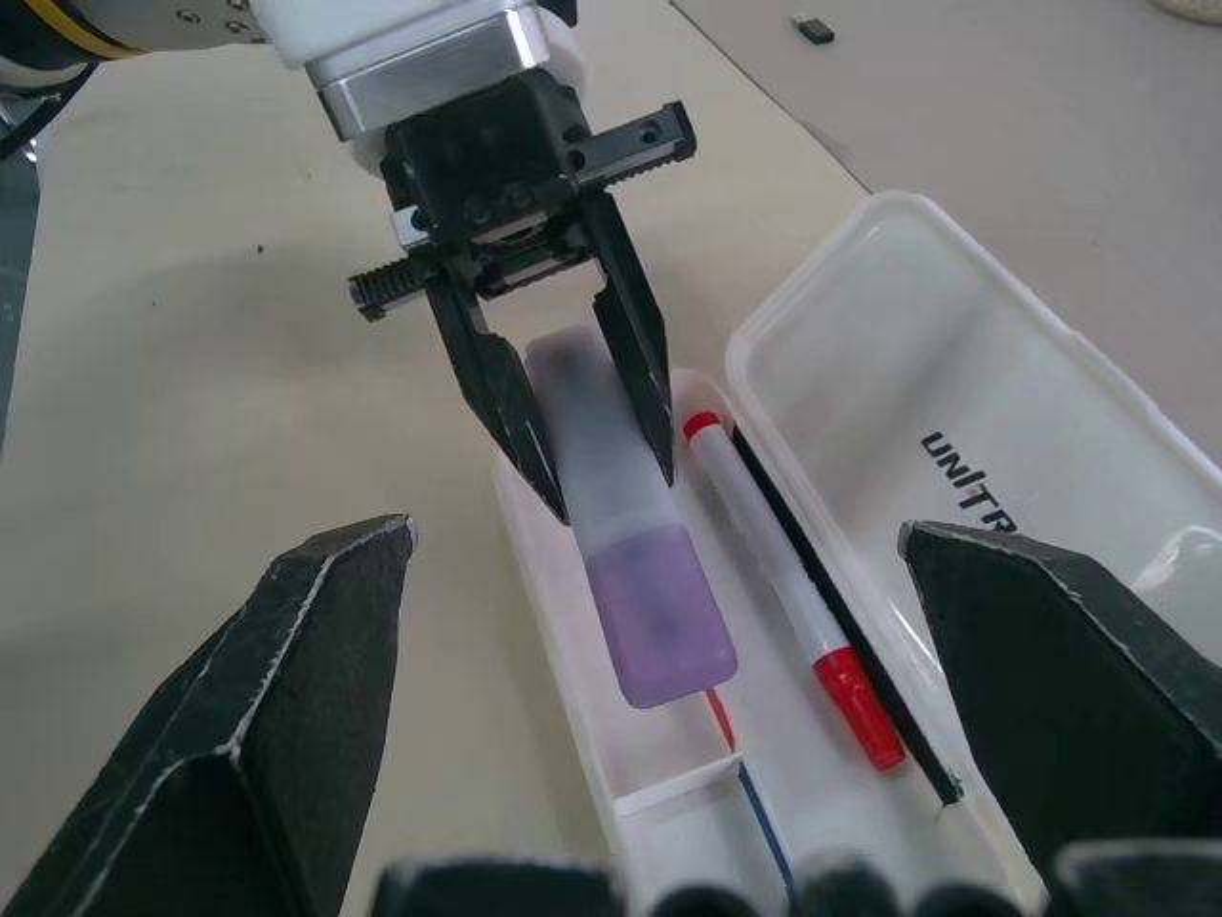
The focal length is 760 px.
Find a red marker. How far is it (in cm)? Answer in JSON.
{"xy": [821, 639], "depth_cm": 21.7}
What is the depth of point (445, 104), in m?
0.153
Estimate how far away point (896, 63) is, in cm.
44.8
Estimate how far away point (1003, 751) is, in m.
0.081
